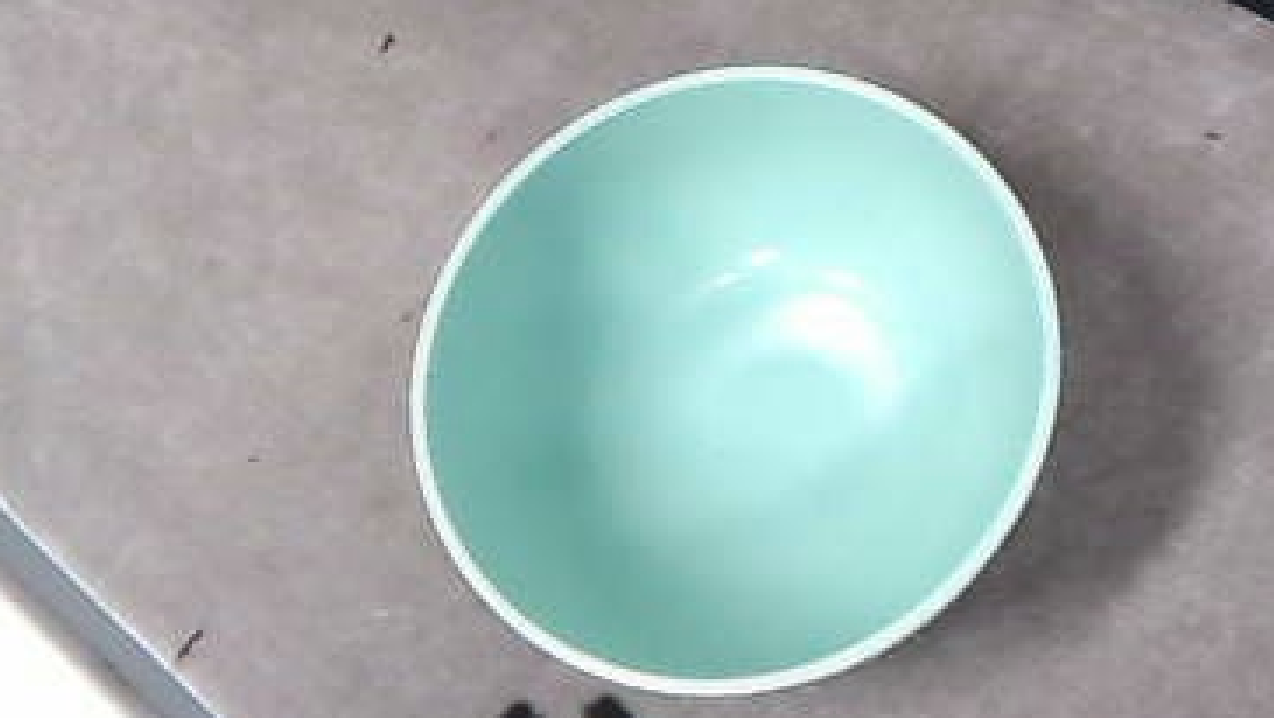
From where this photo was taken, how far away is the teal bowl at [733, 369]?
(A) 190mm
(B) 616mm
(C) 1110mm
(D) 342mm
D

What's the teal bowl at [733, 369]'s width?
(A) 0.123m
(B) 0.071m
A

